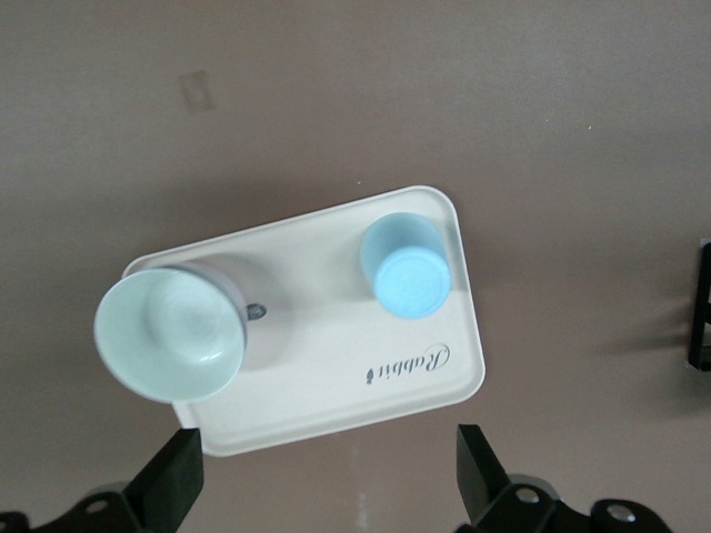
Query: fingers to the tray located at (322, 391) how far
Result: 275 millimetres
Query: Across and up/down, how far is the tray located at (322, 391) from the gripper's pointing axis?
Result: left: 26 millimetres, down: 81 millimetres
